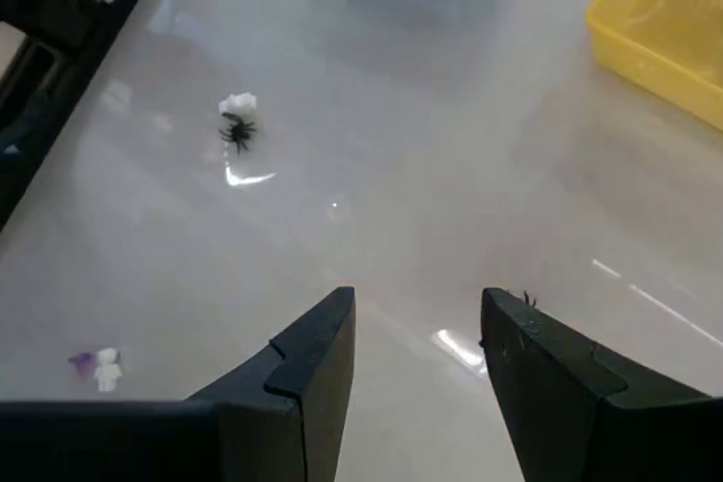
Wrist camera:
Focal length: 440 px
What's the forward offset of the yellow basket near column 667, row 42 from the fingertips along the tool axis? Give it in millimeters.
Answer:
221 millimeters
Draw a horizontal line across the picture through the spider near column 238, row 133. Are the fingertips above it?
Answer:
No
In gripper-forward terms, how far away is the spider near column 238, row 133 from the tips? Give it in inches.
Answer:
10.9 inches
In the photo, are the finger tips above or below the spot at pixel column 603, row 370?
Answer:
Above
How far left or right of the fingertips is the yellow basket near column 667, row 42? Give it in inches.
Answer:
Right 7.0 inches
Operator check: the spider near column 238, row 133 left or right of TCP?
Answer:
Left
